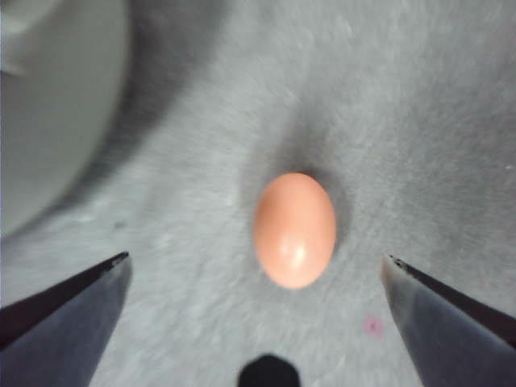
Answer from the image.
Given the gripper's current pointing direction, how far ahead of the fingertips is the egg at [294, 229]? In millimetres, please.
42 millimetres

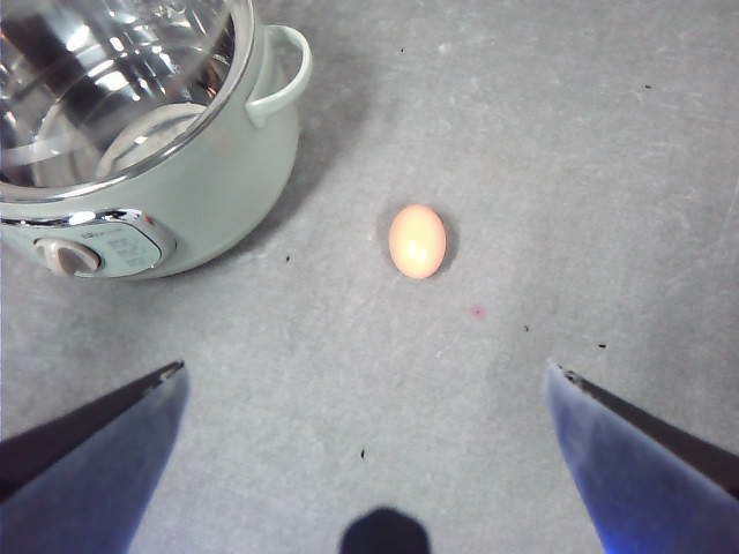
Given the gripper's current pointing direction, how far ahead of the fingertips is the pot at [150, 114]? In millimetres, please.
365 millimetres

